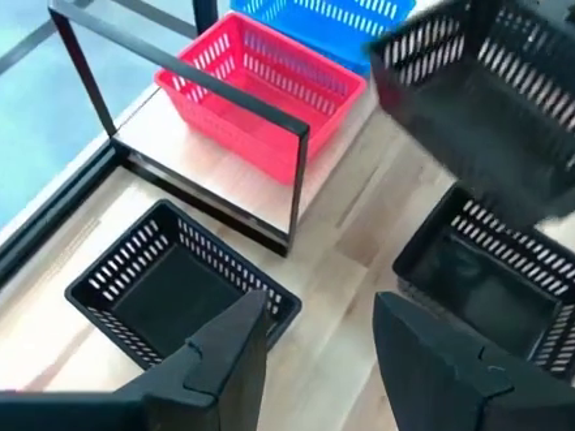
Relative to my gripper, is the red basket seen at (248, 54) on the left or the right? left
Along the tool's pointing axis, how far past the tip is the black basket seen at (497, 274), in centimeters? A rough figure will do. 28 cm
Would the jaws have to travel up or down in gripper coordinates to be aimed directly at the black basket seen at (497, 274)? down
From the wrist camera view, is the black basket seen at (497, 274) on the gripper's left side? no
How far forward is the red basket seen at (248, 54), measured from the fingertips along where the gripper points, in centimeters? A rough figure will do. 37 cm
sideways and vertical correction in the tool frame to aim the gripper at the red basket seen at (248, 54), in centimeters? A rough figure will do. 5 cm to the left, then 9 cm up
